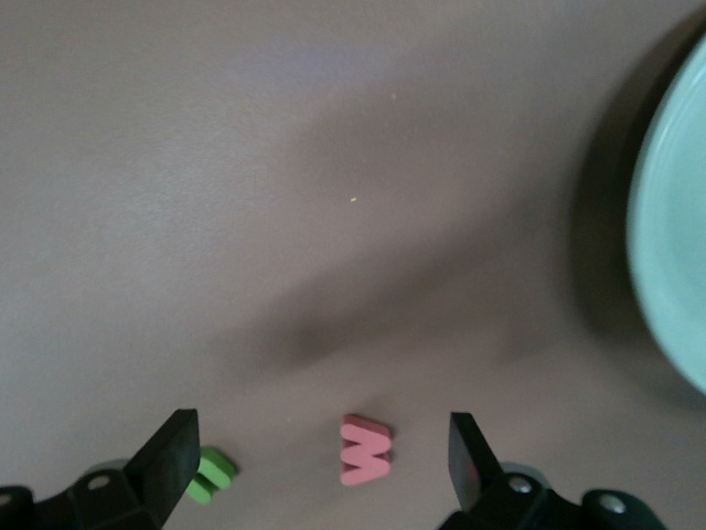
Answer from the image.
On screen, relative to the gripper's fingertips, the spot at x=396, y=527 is lower.
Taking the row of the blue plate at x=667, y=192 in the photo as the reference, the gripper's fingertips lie below it.
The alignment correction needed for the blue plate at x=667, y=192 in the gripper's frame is 13.7 centimetres right and 8.8 centimetres up.
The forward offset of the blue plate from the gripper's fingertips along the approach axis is 1.6 centimetres.
